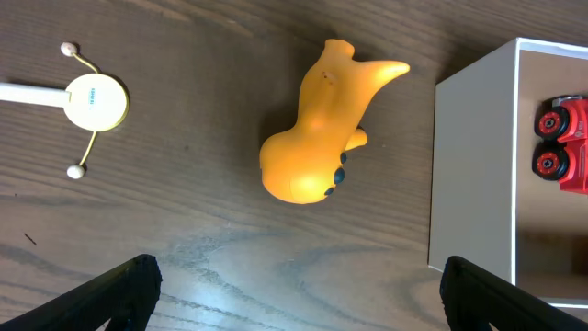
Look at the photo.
Q: Asked to hand over the left-hand one of the two as seen in the picture, which would you give, the red-and-blue toy vehicle or the orange toy?
(A) the orange toy
(B) the red-and-blue toy vehicle
A: (A)
Q: Between the claim that the red-and-blue toy vehicle is further left than the orange toy and the claim that the orange toy is further left than the red-and-blue toy vehicle, which is mistaken, the first claim or the second claim?
(A) the first claim
(B) the second claim
A: (A)
